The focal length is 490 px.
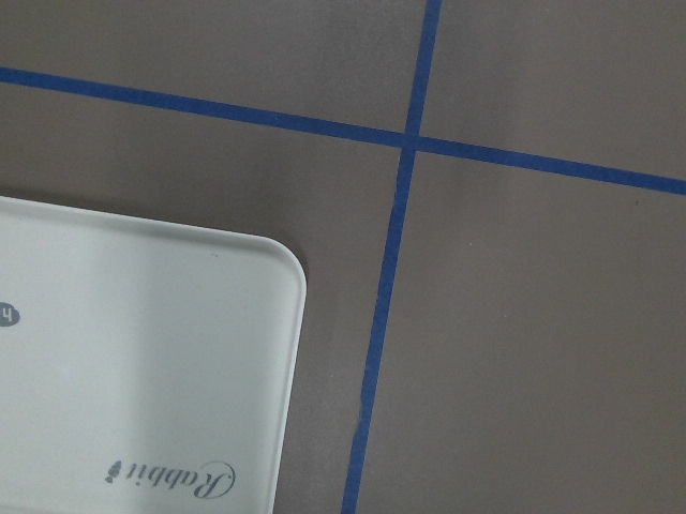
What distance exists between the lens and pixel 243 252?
33.8 centimetres

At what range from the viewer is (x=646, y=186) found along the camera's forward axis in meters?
0.348

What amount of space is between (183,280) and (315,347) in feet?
0.333

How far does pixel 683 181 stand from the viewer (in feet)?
1.143

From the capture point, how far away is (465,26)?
1.114 feet

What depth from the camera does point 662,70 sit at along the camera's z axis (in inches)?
13.57

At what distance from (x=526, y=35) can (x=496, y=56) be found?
0.083 feet

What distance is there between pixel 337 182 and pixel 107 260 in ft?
0.540

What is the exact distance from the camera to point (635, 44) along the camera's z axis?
343mm

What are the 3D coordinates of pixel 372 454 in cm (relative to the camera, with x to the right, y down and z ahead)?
(2.1, 14.1, 35.0)

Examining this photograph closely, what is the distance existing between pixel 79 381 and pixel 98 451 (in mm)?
50

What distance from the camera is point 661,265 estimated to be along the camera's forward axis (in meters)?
0.351

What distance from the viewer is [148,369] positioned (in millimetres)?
339

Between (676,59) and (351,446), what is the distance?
0.356 m

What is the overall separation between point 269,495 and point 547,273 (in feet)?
0.817

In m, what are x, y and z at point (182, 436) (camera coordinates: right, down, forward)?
(-0.111, 0.126, 0.342)

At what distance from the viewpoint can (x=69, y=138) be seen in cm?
33.4

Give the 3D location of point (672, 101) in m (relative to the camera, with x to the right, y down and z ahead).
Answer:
(0.231, -0.108, 0.346)
